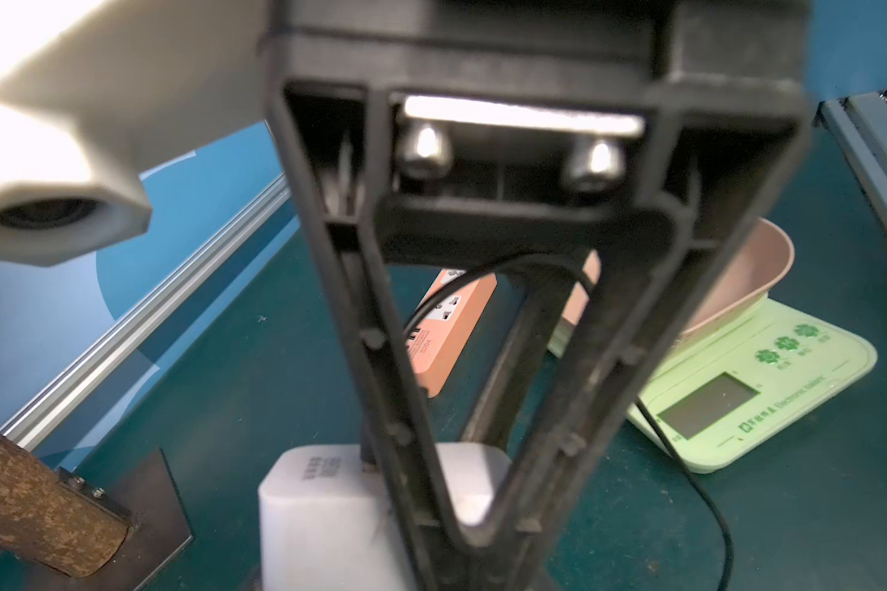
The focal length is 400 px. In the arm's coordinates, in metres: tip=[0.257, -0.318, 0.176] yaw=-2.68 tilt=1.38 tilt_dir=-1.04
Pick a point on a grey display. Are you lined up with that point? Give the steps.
Grey display: at (709, 403)
Where the gripper would land if it went straight down: (394, 552)
Gap right in the image ≈ 0.149 m
Gap up in the image ≈ 0.117 m
Image right, in the arm's axes = (cos(yaw), sin(yaw)) = (cos(-2.68), sin(-2.68)) = (-0.895, -0.445)
Image up, in the arm's axes = (-sin(yaw), cos(yaw)) = (0.445, -0.895)
Move = gap right × image right + gap up × image up = 0.149 × (-0.895, -0.445) + 0.117 × (0.445, -0.895) = (-0.081, -0.171) m
Target = tip + move = (0.257, -0.318) + (-0.081, -0.171) = (0.176, -0.489) m
Distance to move = √((-0.081)² + (-0.171)²) = 0.189 m
Lined up (within 0.02 m)? 0.189 ≥ 0.02, so no
